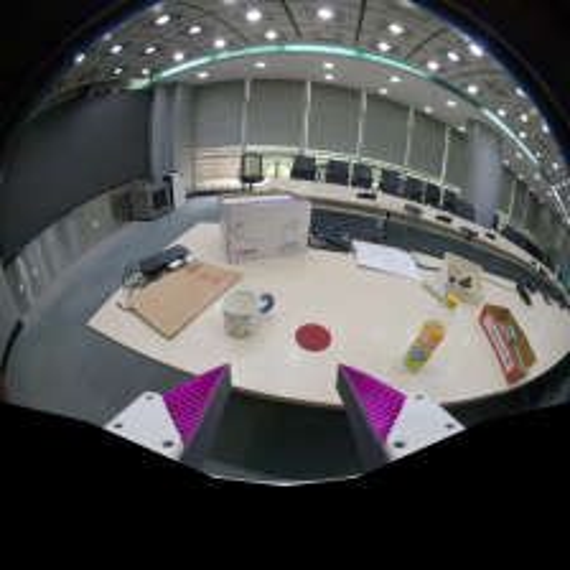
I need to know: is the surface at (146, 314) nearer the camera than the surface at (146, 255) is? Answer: yes
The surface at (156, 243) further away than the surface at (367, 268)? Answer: yes
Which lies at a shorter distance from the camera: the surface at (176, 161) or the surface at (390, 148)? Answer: the surface at (176, 161)
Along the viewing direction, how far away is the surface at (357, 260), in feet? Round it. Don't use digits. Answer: three feet
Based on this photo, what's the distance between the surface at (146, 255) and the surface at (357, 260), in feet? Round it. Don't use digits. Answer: eight feet
